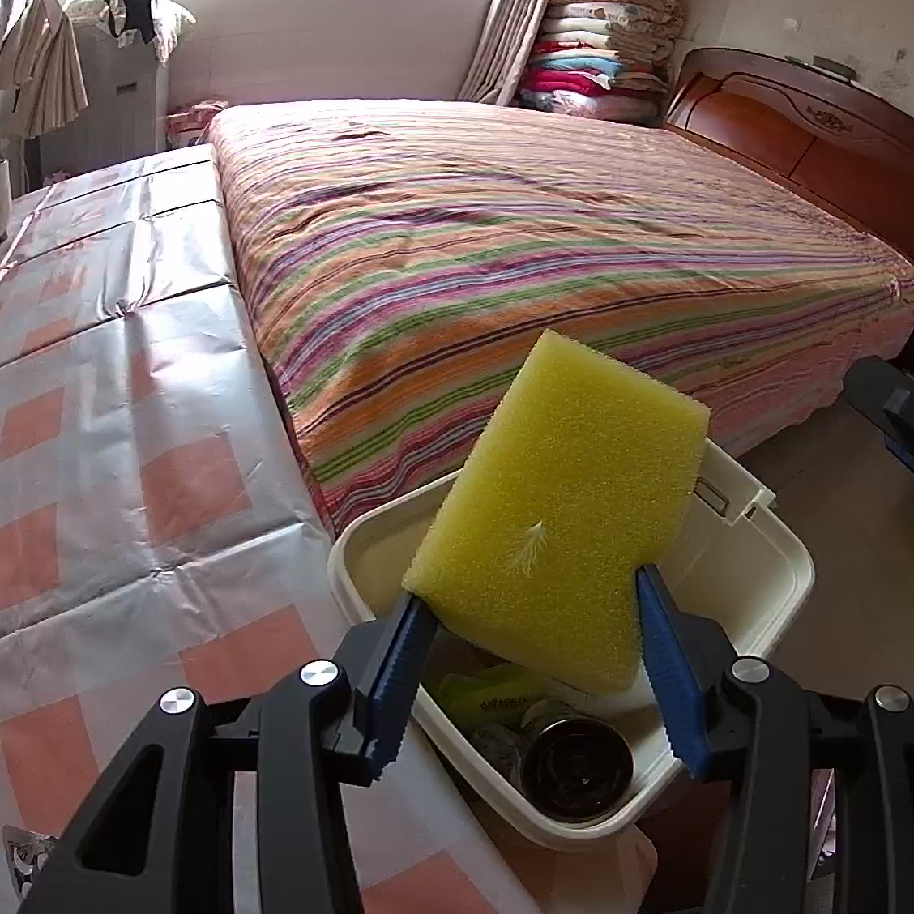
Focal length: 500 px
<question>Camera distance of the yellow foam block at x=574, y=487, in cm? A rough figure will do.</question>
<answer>Approximately 12 cm</answer>
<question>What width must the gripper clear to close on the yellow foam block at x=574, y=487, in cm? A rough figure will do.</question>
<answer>Approximately 5 cm</answer>
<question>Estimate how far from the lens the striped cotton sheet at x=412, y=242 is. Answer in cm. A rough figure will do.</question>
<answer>Approximately 42 cm</answer>
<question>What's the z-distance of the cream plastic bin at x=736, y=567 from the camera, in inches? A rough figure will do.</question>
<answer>Approximately 11 in</answer>
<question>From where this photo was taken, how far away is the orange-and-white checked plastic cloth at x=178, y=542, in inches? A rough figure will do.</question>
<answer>Approximately 7 in</answer>
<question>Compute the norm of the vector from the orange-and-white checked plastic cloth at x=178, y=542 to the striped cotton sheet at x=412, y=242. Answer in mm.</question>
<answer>Approximately 337 mm</answer>
